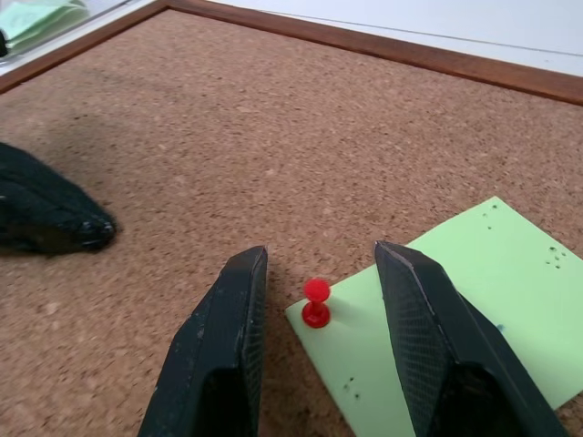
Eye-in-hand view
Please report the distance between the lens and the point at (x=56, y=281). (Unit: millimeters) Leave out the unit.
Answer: 117
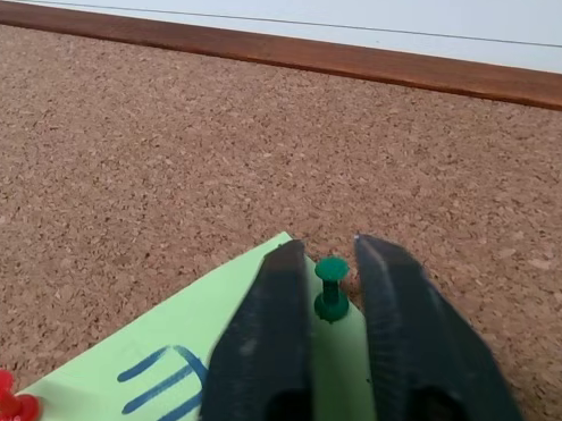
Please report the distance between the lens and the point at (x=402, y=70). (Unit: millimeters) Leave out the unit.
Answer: 157
